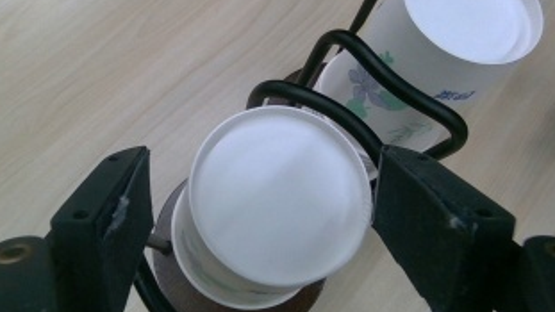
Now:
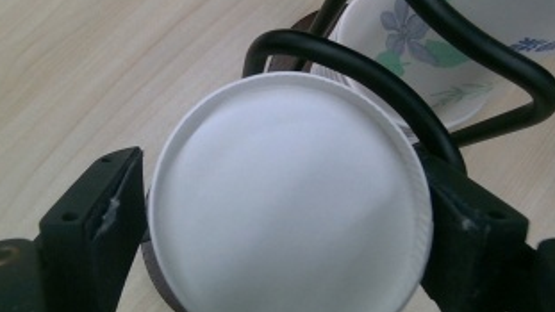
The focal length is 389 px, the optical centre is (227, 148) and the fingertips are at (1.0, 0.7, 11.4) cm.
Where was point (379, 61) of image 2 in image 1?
[346, 105]
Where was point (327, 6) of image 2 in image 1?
[308, 65]
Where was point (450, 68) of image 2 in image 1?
[398, 111]
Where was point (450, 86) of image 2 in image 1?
[401, 125]
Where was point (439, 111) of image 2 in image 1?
[397, 146]
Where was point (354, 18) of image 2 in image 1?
[330, 74]
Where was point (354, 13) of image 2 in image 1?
[330, 70]
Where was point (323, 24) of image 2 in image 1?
[306, 78]
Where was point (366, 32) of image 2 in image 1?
[339, 85]
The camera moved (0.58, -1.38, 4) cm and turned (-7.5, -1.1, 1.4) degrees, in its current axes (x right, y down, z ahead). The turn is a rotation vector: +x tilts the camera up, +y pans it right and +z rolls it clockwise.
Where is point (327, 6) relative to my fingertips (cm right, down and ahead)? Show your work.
Match in image 1: (308, 65)
Lens distortion: small, but the parallax is too slight for a reliable depth
Estimated depth ≈ 12.9 cm
Right of the camera = (x − centre x) × depth ÷ focal length = (327 − 227) × 12.9 ÷ 389 = 3.3 cm
Down from the camera = (y − centre y) × depth ÷ focal length = (6 − 148) × 12.9 ÷ 389 = -4.7 cm
Offset = (right, down, depth) − fingertips = (3.3, -4.7, 12.9) − (1.0, 0.7, 11.4) = (2.3, -5.4, 1.5) cm
Between the fingers? no
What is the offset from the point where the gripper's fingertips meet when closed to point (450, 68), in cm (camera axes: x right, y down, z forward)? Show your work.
Match in image 1: (398, 111)
Lens distortion: small
Without the rotation = (398, 111) rotated by (7.5, 1.1, -1.4) degrees = (409, 54)
Parallax in x = 409 − 450 = -41 px
Pixels from centre = 409 − 227 = 182 px
Depth = (focal length × move right − pixels from centre × move ahead) ÷ parallax = (389 × 0.58 − 182 × 4) ÷ (-41) = (225.62 − 728) ÷ (-41) = -502.38 ÷ (-41) = 12.3 cm
Right of the camera = (x − centre x) × depth ÷ focal length = (450 − 227) × 12.3 ÷ 389 = 7.1 cm
Down from the camera = (y − centre y) × depth ÷ focal length = (68 − 148) × 12.3 ÷ 389 = -2.5 cm
Offset = (right, down, depth) − fingertips = (7.1, -2.5, 12.3) − (1.0, 0.7, 11.4) = (6.1, -3.2, 0.9) cm
Between the fingers? no
